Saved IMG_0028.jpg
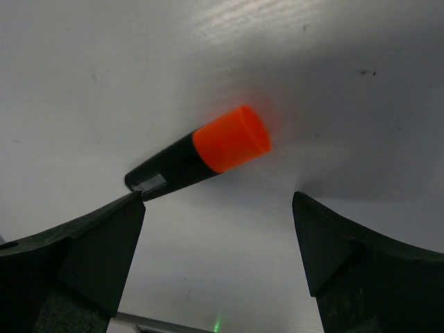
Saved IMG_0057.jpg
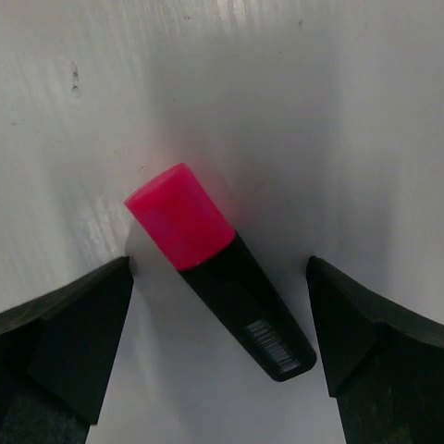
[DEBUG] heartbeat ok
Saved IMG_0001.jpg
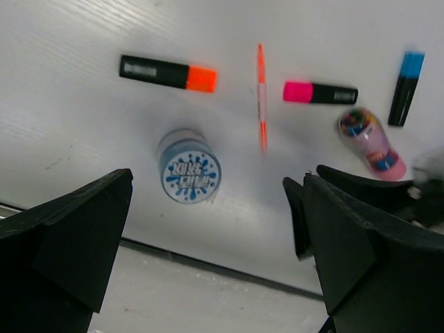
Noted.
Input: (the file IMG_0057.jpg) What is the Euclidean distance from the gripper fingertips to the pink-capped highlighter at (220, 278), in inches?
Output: 0.5 in.
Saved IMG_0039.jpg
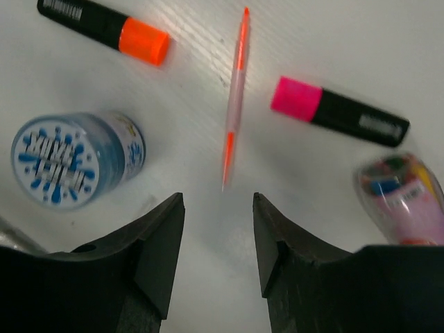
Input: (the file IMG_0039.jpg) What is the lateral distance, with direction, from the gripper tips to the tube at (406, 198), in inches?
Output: Right by 4.9 in.
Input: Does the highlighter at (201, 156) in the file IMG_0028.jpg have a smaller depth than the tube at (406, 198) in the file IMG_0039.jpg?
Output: Yep.
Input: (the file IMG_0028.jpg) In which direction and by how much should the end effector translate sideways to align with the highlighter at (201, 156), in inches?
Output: Left by 0.3 in.
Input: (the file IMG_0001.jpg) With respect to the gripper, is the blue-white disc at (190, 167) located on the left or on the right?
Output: Left.
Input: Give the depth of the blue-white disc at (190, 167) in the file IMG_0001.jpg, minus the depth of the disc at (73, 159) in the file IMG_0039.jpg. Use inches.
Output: 6.0 in.
